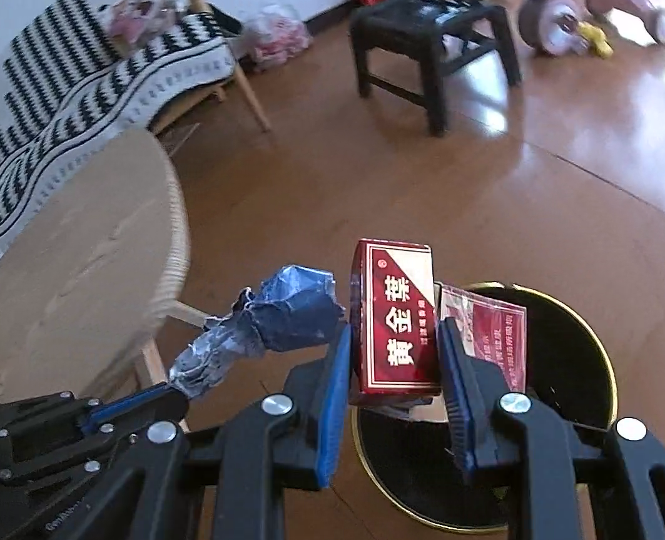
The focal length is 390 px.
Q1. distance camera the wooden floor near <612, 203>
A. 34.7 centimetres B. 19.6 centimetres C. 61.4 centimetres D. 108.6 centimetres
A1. C

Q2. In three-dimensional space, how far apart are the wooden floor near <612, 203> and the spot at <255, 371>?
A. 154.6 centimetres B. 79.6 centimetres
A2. B

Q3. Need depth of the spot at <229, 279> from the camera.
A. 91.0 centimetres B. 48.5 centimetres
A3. A

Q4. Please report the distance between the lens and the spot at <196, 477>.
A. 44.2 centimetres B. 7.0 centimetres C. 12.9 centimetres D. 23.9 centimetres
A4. B

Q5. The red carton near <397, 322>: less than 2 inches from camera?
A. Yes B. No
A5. B

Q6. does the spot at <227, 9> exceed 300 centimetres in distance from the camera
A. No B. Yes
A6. A

